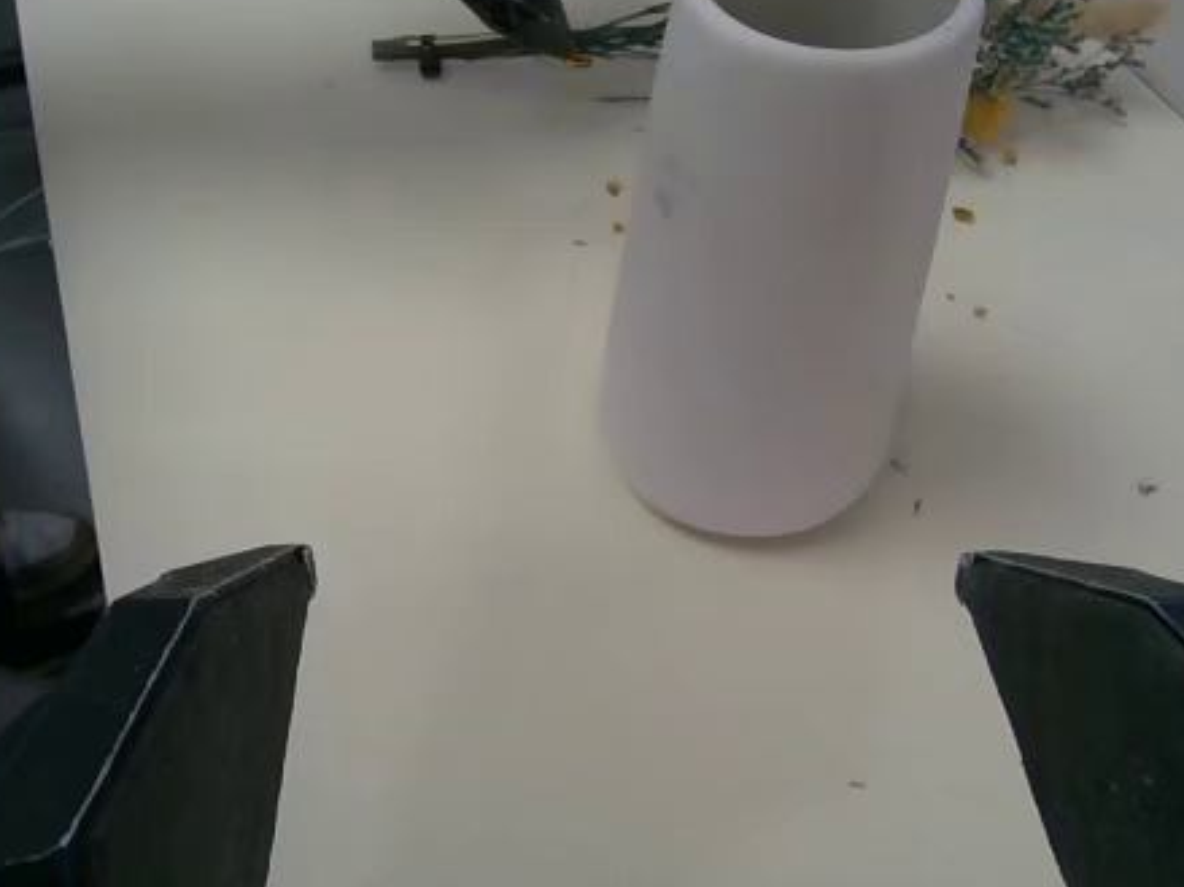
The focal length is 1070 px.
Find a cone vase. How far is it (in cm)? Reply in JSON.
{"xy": [796, 341], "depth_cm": 23.3}
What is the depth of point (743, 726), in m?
0.265
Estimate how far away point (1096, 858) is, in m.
0.082
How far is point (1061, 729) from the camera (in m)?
0.086
